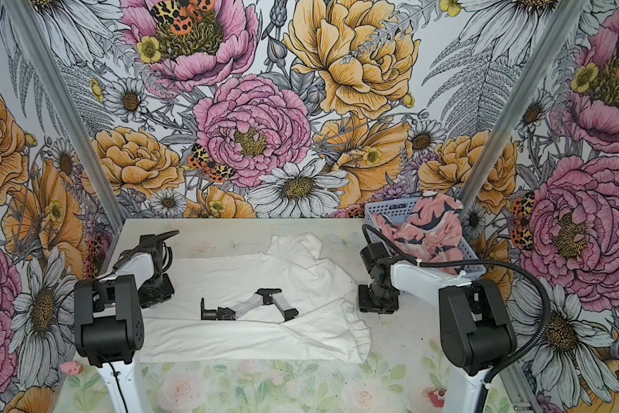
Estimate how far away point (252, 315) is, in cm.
99.8
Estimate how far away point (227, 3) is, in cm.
78.3
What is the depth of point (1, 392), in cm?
73.1
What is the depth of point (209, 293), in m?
1.039
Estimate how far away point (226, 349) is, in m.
0.934
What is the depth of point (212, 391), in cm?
86.4
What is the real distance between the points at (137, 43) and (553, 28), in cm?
96.1
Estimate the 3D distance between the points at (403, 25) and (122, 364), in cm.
93.4
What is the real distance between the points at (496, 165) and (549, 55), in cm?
30.2
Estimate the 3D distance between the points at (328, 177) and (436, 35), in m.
0.461
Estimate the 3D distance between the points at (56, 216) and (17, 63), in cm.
35.4
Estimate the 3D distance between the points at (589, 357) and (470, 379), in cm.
40.5
